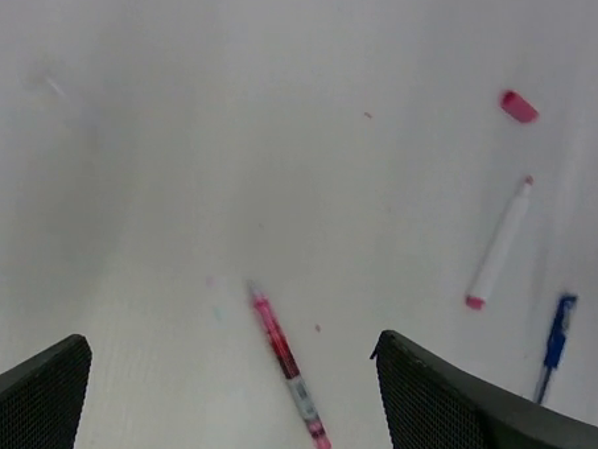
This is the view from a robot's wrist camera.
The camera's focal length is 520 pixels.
Along the horizontal axis, is the end effector right of the blue pen at (565, 308)? Format: JSON
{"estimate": false}

So in this shot, is the blue pen at (565, 308) right or left of the red pen at (281, 349)? Format: JSON
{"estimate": "right"}

Suppose the gripper extends 0.37m forward. Do the fingertips end up beyond the point level with the blue pen at (565, 308)? Format: JSON
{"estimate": true}

